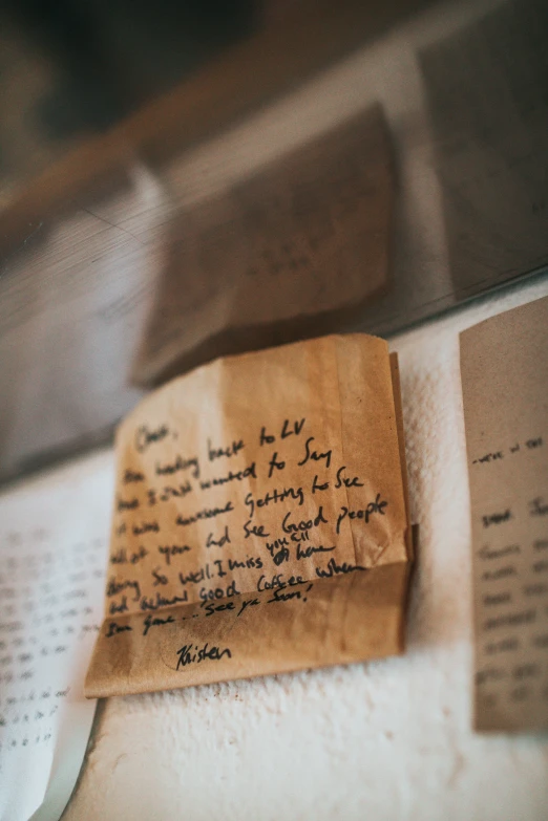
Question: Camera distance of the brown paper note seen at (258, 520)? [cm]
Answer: 27.9

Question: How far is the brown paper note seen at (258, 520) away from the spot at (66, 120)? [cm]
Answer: 16.2

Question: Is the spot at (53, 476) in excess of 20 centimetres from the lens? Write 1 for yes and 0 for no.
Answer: 1

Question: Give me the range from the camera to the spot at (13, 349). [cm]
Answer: 28.4

